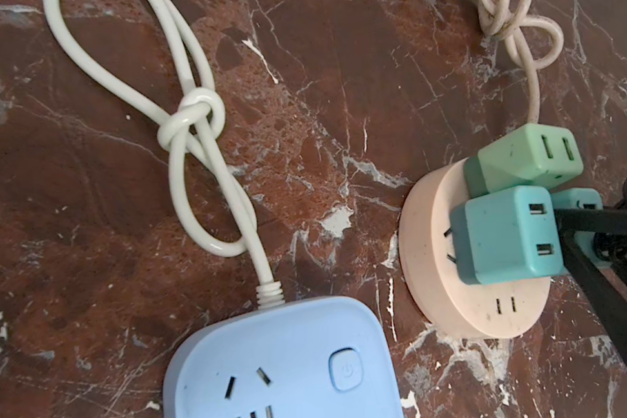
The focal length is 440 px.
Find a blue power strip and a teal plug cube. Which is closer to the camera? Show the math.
Blue power strip: at (281, 389), depth ≈ 17.4 cm
Teal plug cube: at (504, 231), depth ≈ 21.3 cm
Depths: 17.4 < 21.3
Closer to the camera: blue power strip
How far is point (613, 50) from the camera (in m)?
0.441
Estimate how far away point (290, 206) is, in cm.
22.6
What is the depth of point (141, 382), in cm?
17.8
